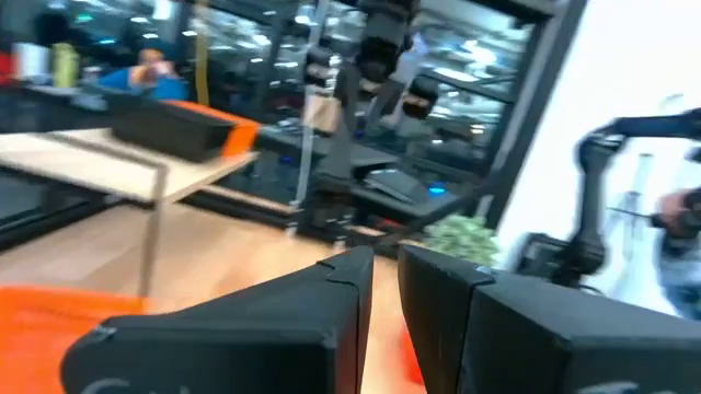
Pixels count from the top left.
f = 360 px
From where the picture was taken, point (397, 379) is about 41.6 centimetres away.
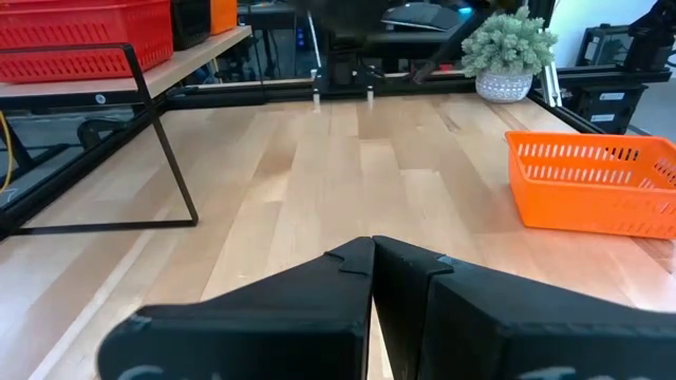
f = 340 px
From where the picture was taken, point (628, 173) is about 38.0 centimetres away.
